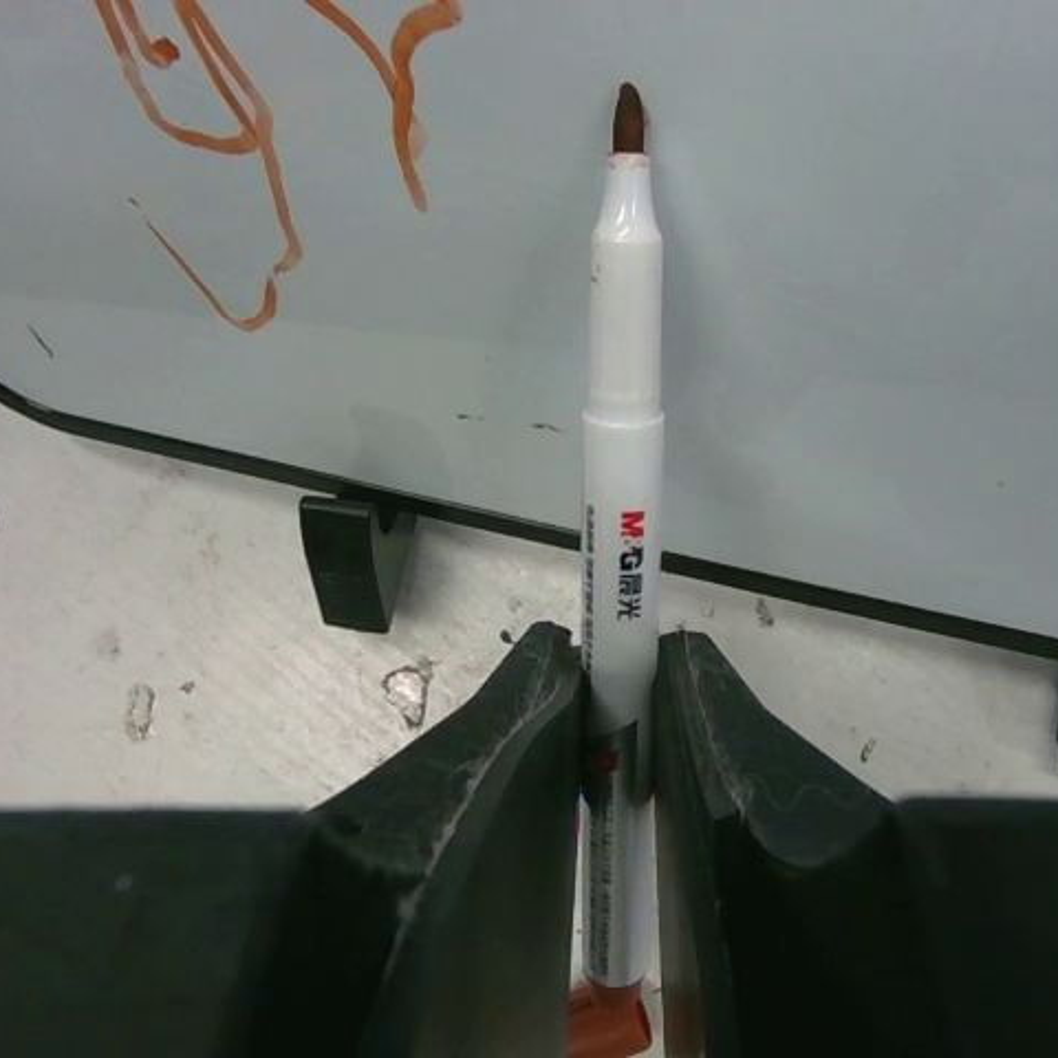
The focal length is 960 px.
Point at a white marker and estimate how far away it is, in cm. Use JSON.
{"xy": [627, 241], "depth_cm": 10.2}
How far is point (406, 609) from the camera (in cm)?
19.9
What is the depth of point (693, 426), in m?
0.142
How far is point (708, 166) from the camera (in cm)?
10.6
